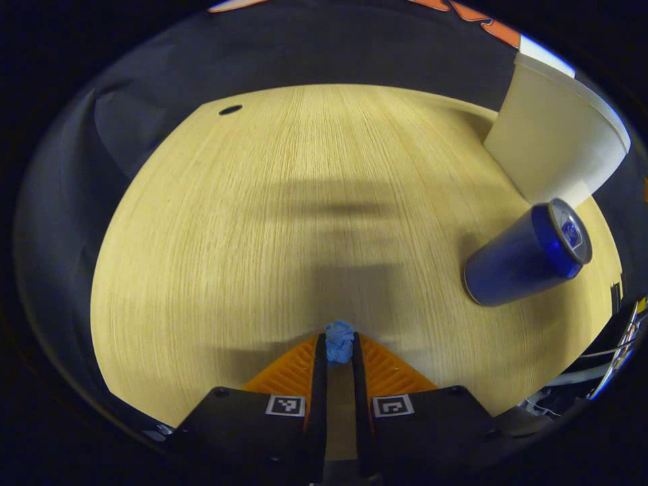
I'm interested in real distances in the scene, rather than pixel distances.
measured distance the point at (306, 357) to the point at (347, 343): 1.1 inches
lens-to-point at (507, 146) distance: 7.7 inches
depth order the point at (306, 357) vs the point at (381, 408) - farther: the point at (306, 357)
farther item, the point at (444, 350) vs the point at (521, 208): the point at (521, 208)
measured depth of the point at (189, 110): 13.7 inches
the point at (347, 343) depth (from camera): 4.5 inches
